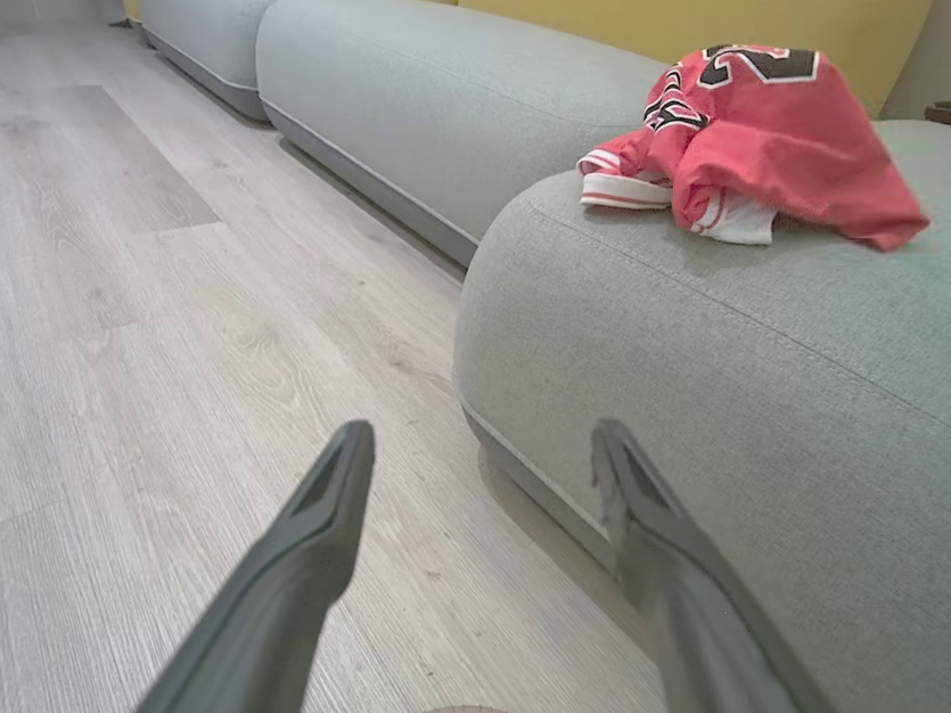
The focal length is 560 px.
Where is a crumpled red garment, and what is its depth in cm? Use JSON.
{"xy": [763, 148], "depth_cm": 37.4}
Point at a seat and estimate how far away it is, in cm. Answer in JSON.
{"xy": [854, 433], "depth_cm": 32.4}
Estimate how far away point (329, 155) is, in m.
1.274
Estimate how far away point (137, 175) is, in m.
1.271
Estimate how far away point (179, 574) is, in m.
0.532
